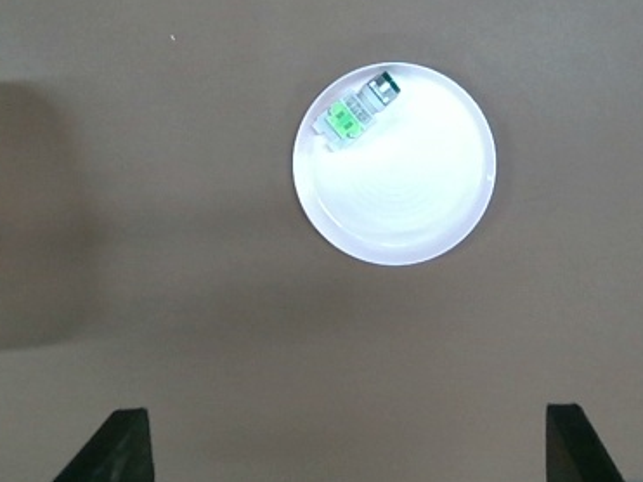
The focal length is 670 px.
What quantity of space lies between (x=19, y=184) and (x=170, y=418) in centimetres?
27.0

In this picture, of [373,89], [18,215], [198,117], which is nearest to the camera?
[373,89]

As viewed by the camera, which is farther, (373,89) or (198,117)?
(198,117)

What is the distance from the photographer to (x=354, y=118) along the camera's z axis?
58.7cm

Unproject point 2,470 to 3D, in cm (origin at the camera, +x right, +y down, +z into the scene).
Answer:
(-31.8, 22.8, 73.5)

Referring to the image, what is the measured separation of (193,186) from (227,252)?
71mm

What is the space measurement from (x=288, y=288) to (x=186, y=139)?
171mm

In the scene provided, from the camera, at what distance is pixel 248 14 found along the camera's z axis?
2.006 feet

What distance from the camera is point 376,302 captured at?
2.124 ft

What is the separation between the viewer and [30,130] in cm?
66.2

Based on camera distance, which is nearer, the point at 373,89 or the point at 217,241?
the point at 373,89

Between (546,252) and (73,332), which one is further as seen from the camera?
(73,332)

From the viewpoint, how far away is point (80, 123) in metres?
0.654

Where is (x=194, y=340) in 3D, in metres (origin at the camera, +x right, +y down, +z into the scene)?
(-0.121, 0.095, 0.680)

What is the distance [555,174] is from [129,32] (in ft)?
1.372

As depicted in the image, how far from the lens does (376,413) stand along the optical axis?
669 millimetres

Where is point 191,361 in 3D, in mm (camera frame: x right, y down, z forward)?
(-124, 116, 685)

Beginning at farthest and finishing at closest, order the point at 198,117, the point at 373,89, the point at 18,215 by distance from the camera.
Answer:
the point at 18,215 → the point at 198,117 → the point at 373,89

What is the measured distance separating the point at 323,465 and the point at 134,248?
0.922 ft

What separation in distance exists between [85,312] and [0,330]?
0.089 m

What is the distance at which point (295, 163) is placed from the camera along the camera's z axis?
617 millimetres

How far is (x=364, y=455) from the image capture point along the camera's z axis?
679mm

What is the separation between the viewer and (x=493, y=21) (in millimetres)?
581
